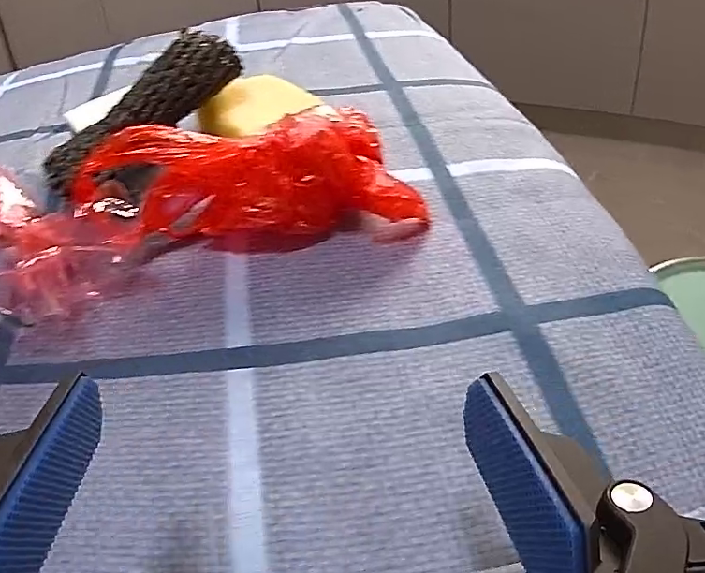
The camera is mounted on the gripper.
Can you tell how far pixel (98, 152) is from the camera?
1) 152 millimetres
2) 326 millimetres
3) 104 millimetres
4) 223 millimetres

4)

For this image, determine the depth of pixel (565, 57).
1) 1111 millimetres
2) 690 millimetres

1)

i need the depth for pixel (311, 171)
1) 2006 millimetres
2) 986 millimetres
3) 484 millimetres
4) 238 millimetres

4)

I need the actual distance from pixel (311, 171) to pixel (399, 436), not the on-screen one.
1) 80 millimetres
2) 116 millimetres

2)

How far off is pixel (158, 436) from pixel (98, 152)?
1) 222 millimetres
2) 122 millimetres
3) 67 millimetres

2)

Who's farther from the camera here, pixel (399, 436) or pixel (698, 50)?
1) pixel (698, 50)
2) pixel (399, 436)

1)

If I drew a straight line from pixel (27, 226) to pixel (698, 50), how long would it be?
1) 1281 millimetres
2) 812 millimetres
3) 515 millimetres

1)

what is distance of pixel (158, 436) to the camera
1) 107 millimetres
2) 184 millimetres

2)

